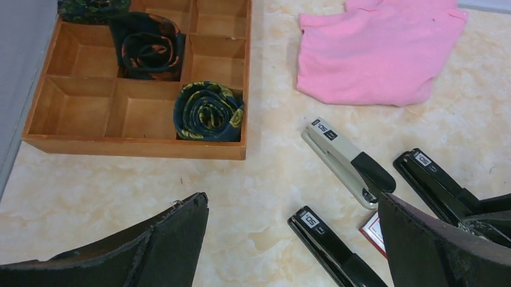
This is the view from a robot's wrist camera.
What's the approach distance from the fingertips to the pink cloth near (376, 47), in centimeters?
~34.8 centimeters

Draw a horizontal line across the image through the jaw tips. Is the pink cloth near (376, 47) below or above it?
above

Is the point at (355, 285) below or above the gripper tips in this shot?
below

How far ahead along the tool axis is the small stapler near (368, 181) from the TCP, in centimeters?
~14.0 centimeters

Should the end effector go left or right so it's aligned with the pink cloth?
right

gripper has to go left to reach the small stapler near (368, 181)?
no

